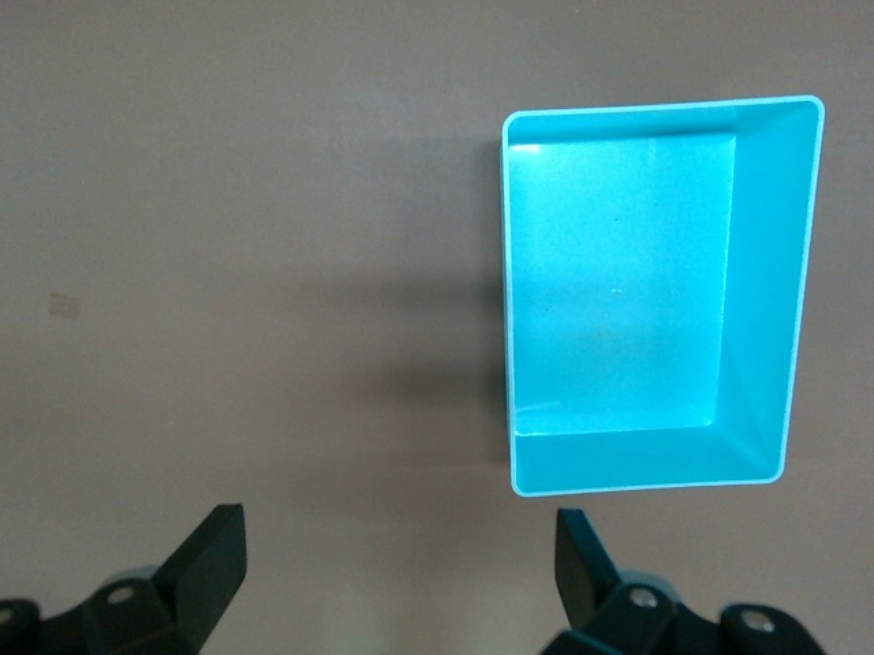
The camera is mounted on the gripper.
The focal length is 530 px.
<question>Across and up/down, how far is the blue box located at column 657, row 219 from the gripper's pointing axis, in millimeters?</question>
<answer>224 right / 126 up</answer>
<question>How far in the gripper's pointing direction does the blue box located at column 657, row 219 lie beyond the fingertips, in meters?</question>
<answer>0.359</answer>
